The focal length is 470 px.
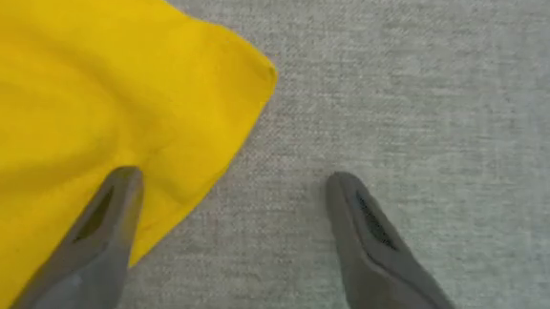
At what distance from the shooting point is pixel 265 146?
11.4 centimetres

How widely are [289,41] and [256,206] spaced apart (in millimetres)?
42

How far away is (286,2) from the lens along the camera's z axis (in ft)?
0.39

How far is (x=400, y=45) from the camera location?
121 mm

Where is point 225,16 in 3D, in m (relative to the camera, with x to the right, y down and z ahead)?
(-0.012, -0.035, 0.116)

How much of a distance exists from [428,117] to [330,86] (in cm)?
2.5

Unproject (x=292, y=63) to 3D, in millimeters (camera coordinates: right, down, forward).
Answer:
(4, -23, 117)

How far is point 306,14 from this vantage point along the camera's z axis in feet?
0.39

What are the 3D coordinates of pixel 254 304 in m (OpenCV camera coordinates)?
(-0.005, 0.034, 0.109)

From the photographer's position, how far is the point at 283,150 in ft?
0.38

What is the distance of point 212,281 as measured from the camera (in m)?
0.11

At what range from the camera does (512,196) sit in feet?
0.39

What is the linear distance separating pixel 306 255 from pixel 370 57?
5.1 cm

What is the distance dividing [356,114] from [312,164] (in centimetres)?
1.6

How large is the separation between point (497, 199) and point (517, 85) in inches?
1.15

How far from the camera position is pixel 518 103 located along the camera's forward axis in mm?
123

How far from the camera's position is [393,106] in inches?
4.69

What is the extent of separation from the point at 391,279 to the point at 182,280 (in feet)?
0.16
